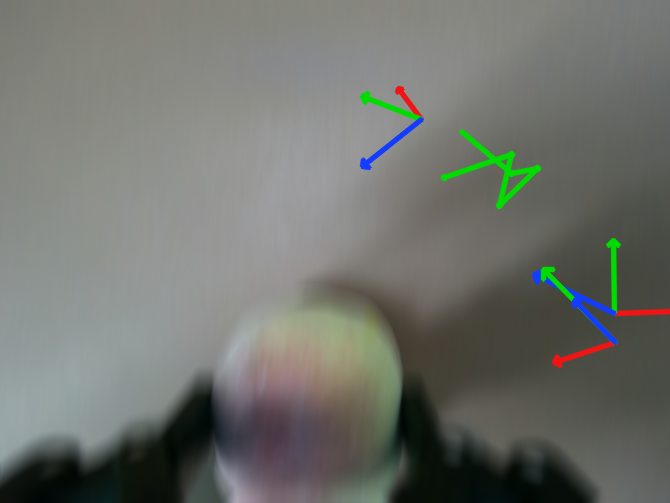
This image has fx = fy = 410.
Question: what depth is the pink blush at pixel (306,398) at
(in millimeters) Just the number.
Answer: 130

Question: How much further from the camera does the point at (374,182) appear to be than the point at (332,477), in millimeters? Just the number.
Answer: 38

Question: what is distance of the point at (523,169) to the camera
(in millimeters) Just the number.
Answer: 151

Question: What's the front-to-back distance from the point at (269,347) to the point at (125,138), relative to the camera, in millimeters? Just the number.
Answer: 53

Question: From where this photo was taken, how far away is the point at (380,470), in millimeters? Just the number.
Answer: 134

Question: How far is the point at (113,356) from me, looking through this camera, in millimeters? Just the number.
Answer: 214

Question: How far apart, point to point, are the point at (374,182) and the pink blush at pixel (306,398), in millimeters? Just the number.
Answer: 87

